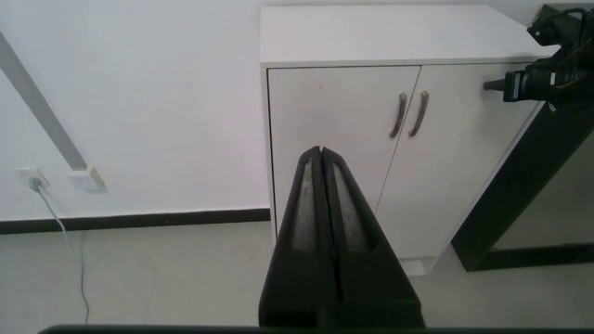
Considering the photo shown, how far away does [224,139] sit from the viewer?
1025 millimetres

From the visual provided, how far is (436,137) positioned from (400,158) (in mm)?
90

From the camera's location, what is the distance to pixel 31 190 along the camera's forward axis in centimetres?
113.2

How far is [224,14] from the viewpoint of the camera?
2.459 feet

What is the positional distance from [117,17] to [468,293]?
1.47 m

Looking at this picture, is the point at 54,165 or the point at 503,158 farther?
the point at 54,165

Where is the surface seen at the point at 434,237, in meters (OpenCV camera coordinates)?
(0.462, 0.217, 0.991)

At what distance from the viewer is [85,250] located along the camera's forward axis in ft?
4.08

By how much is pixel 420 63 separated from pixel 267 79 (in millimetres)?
279

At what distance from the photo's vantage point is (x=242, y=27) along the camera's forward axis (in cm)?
77.3

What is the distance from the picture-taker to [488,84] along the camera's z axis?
576 millimetres

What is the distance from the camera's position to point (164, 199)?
1.22m

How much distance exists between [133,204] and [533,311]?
161.2cm

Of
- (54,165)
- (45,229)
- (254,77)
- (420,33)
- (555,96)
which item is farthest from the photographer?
(45,229)

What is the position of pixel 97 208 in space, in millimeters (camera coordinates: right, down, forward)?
(-807, 147, 1225)

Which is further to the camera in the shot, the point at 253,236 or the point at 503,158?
the point at 253,236

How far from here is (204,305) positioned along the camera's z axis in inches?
43.90

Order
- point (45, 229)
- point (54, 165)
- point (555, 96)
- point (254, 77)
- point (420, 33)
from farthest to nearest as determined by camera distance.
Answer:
point (45, 229) → point (54, 165) → point (254, 77) → point (420, 33) → point (555, 96)

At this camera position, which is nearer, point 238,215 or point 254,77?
point 254,77

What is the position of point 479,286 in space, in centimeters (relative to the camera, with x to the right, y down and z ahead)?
(72.9, 45.1, 118.0)

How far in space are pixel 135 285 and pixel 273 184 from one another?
32.39 inches

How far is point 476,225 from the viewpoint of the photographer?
1111 mm

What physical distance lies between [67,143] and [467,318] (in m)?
1.53
